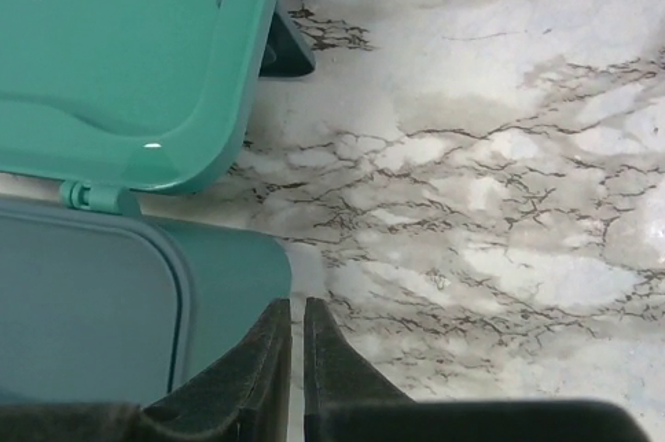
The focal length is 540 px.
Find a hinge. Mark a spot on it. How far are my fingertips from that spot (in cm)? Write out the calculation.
Where the fingertips would meet: pixel (297, 311), depth ≈ 14.9 cm
Hinge: pixel (106, 199), depth ≈ 15.2 cm
Forward = object depth - fingertip depth = 15.2 - 14.9 = 0.3 cm
Right of the fingertips ≈ -5.4 cm
Down from the fingertips ≈ -3.1 cm
Distance = √(forward² + right² + down²) = √(0.3² + (-5.4)² + (-3.1)²) = 6.2 cm
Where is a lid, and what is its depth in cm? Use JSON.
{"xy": [63, 44], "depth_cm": 19.9}
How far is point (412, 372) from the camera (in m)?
0.261
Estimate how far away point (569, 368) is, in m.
0.246
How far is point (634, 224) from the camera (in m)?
0.239
